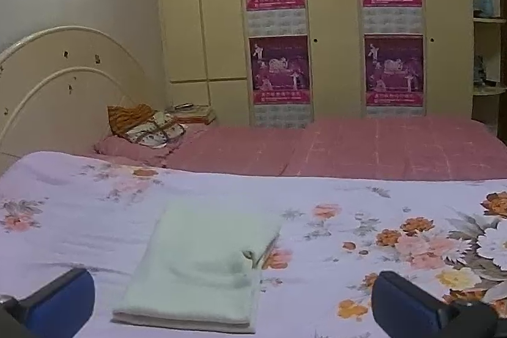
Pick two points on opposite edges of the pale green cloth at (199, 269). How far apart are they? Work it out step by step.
True size: about 17.5 cm
Edge pixels: (142, 257), (258, 282)
Size in pixels = sqrt((258 - 142)^2 + (282 - 257)^2) = 119 px
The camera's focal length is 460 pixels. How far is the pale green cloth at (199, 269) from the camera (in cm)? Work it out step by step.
Distance from the camera = focal length * true size / size in pixels = 460 * 17.5 / 119 = 67.6 cm
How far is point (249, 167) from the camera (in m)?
1.984
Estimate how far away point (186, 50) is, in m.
3.051
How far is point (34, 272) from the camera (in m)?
0.673
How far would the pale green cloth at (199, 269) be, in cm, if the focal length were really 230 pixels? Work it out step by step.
Distance from the camera = focal length * true size / size in pixels = 230 * 17.5 / 119 = 33.8 cm
